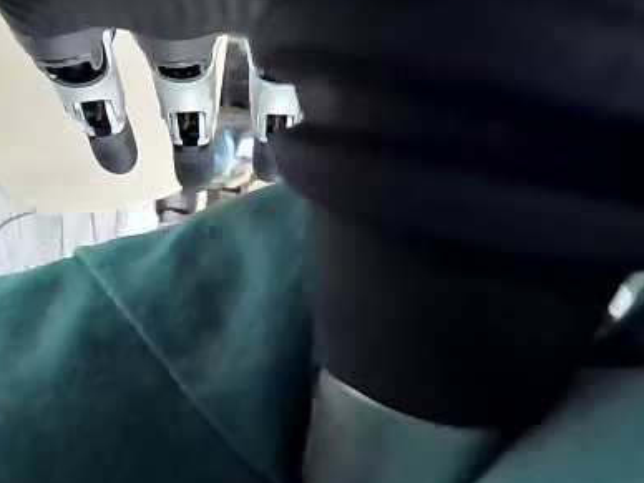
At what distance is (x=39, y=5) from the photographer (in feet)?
0.28

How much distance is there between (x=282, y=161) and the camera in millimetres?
64

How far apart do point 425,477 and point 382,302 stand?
24 millimetres

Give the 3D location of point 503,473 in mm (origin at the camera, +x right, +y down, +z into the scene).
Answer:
(22, 28, 60)

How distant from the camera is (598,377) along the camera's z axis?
0.07 m

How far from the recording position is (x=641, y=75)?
0.05 meters

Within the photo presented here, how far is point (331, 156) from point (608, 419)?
0.146 feet

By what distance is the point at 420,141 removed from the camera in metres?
0.06

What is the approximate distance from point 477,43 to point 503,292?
27 mm

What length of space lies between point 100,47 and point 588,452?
0.12 m

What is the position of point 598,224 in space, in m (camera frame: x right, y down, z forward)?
(0.029, -0.002, 0.055)

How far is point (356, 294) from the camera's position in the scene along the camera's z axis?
0.06 meters

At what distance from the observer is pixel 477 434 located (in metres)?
0.06

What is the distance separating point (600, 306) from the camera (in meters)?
0.06

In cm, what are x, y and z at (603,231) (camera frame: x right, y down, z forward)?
(3.0, -0.1, 5.6)

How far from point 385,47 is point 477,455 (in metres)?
0.05

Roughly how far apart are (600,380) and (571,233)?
24 millimetres

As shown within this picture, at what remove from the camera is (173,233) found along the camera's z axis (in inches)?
3.87
